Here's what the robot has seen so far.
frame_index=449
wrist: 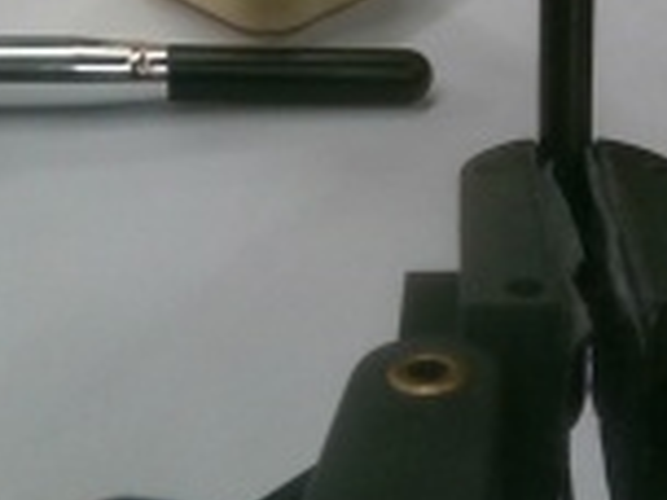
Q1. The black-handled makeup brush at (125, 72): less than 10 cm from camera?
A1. No.

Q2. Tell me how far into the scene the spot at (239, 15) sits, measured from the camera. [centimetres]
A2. 31.4 cm.

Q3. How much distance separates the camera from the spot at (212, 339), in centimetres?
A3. 22.8 cm.

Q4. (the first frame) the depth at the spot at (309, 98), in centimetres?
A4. 29.1 cm.

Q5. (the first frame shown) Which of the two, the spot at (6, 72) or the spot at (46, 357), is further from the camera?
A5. The spot at (6, 72).

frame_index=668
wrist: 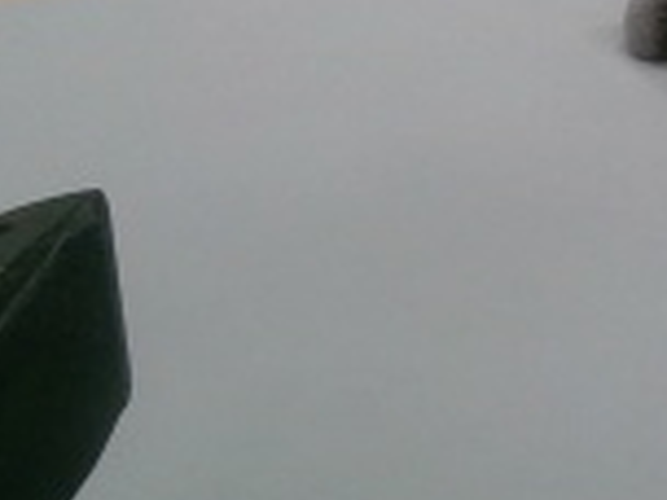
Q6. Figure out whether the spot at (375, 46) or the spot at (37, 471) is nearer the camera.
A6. The spot at (37, 471).

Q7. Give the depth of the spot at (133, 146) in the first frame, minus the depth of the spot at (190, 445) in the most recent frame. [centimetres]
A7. 4.7 cm.

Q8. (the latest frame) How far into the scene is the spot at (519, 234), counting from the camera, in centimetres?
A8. 29.2 cm.

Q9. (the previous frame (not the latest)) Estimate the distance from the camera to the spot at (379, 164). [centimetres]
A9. 27.6 cm.

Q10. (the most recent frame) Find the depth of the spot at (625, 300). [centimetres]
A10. 26.7 cm.

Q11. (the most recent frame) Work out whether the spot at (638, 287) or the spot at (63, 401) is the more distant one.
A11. The spot at (638, 287).

